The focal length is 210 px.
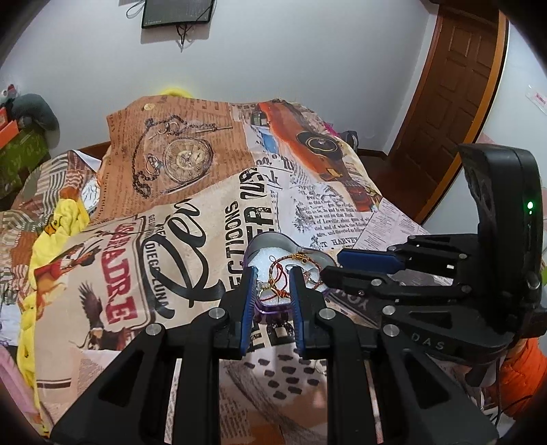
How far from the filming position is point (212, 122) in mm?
519

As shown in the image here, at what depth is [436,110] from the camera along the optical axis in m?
1.276

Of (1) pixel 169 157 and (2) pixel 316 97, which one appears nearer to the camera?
(1) pixel 169 157

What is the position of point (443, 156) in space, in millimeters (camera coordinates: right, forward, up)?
(1488, 1338, 560)

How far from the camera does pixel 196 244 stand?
10.46 inches

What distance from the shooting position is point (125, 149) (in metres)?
0.419

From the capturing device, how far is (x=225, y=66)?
1.026 m

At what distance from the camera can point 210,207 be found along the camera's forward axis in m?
0.317

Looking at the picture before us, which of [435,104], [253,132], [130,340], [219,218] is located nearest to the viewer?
[130,340]

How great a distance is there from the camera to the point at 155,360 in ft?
0.164

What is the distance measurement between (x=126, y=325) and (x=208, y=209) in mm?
208

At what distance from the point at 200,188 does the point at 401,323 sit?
431mm

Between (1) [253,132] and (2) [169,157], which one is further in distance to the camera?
(1) [253,132]

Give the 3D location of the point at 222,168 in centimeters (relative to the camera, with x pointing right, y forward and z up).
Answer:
(-11.7, 45.7, 11.7)

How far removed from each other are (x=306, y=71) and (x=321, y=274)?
4.999 ft

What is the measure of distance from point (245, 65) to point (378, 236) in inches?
51.29

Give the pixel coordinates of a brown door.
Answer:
(455, 89)

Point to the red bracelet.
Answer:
(279, 274)

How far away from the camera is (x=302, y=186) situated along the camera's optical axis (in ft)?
1.172
